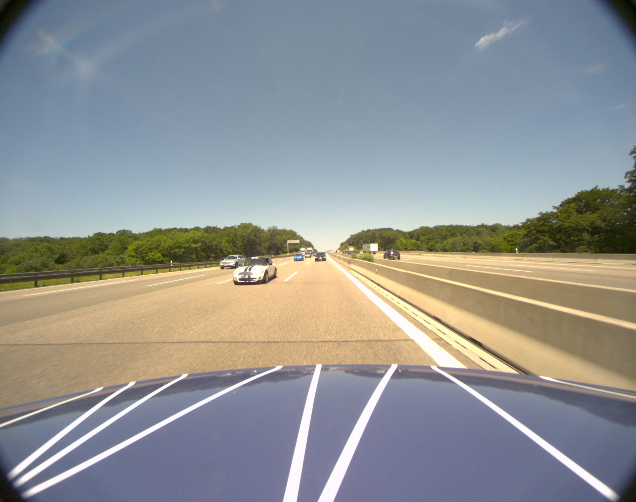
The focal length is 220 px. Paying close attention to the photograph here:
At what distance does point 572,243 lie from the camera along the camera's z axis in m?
46.9

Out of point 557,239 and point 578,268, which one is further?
point 557,239

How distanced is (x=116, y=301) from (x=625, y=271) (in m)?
26.1

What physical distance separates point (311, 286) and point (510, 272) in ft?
41.3

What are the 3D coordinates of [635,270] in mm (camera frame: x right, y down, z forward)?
(19657, 1037, 13885)

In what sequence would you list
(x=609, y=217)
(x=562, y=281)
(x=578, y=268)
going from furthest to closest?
(x=609, y=217)
(x=578, y=268)
(x=562, y=281)

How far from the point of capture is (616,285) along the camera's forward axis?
8820 millimetres

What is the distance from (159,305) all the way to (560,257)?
32.9 m

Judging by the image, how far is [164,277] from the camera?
18.0 meters

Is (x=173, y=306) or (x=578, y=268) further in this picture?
(x=578, y=268)

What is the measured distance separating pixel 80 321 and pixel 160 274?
18.8 meters

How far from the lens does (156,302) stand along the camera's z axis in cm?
810

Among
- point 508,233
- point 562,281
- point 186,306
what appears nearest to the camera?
point 186,306

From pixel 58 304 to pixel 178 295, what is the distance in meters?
3.98

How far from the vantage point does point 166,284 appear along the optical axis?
1306 cm

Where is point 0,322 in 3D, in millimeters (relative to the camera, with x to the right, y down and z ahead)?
(-8796, 1889, 6153)

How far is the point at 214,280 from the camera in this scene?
14335 mm

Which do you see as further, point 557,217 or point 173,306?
point 557,217

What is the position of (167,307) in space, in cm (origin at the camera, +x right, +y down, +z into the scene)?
(-494, 175, 729)

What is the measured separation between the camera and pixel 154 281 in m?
15.1

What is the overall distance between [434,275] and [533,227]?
59.8m

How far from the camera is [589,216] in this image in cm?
4558

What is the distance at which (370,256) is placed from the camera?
18.8m
